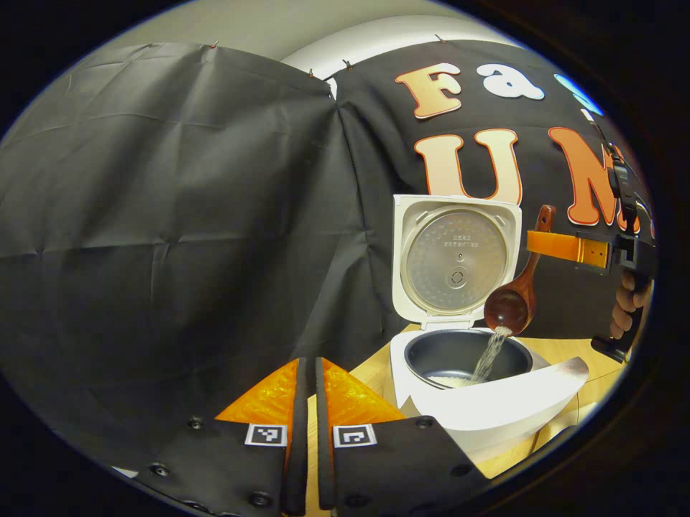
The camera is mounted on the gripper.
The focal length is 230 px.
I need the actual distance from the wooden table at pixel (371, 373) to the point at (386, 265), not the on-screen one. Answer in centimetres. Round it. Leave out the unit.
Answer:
47
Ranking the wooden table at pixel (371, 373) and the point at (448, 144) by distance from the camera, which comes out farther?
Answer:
point at (448, 144)
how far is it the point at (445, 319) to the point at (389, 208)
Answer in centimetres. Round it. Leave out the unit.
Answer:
56
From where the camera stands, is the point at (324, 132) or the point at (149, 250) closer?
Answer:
point at (149, 250)
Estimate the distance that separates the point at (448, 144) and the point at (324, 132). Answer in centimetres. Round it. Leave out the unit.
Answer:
53
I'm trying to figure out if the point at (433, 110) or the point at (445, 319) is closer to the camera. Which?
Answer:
point at (445, 319)
